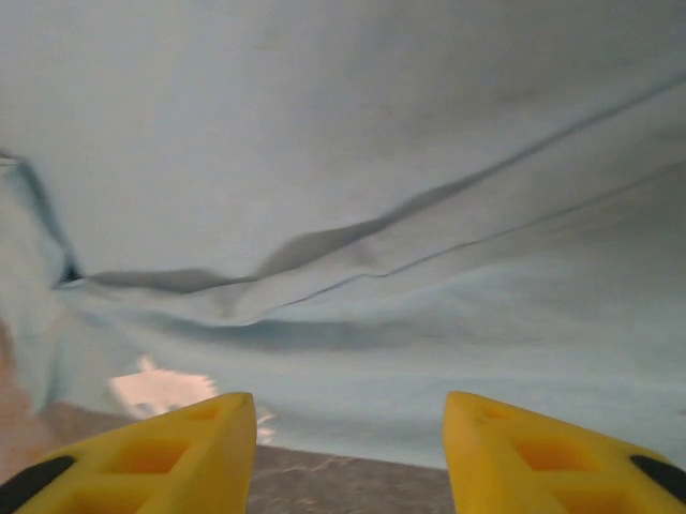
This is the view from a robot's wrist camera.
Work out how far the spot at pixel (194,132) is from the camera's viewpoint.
It's roughly 182 mm from the lens.

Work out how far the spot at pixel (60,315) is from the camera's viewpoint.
It's roughly 365 mm from the lens.

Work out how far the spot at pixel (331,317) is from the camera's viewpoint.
It's roughly 179 mm from the lens.

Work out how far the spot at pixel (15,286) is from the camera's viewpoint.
It's roughly 409 mm from the lens.

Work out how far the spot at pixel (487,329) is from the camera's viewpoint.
It's roughly 140 mm from the lens.

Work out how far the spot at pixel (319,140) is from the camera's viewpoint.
It's roughly 148 mm from the lens.

